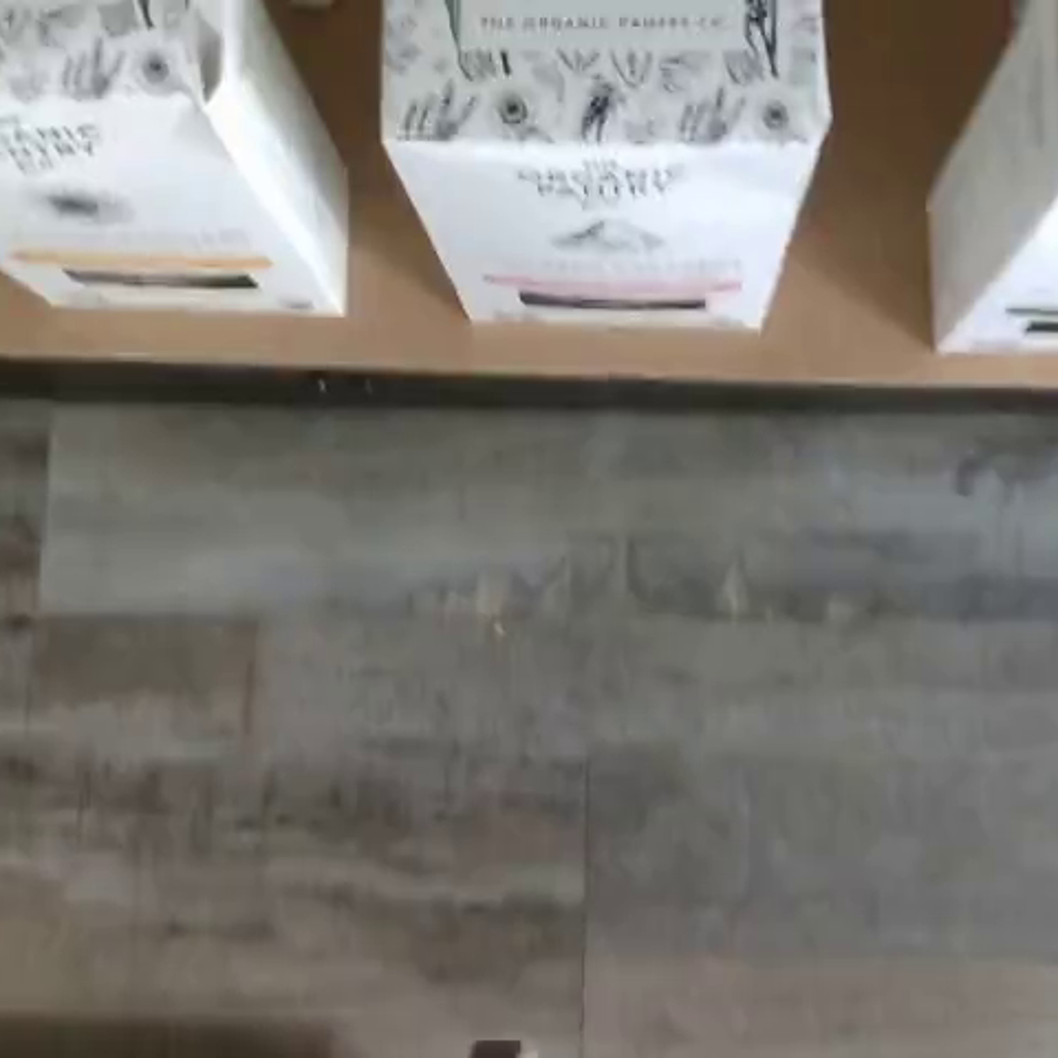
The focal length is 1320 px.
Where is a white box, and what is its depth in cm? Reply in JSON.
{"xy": [605, 159], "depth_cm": 37.1}
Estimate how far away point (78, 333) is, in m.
0.543
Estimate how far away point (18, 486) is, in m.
0.607
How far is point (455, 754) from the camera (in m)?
0.588
